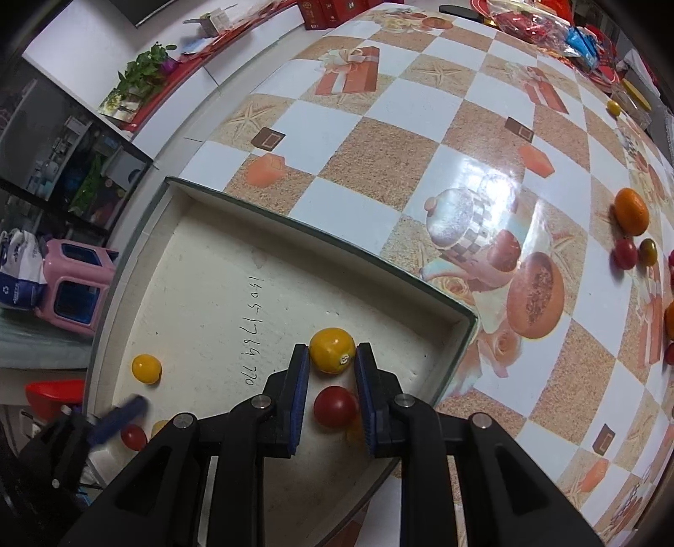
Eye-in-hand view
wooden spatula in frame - no
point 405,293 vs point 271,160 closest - point 405,293
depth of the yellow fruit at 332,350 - 11.2 cm
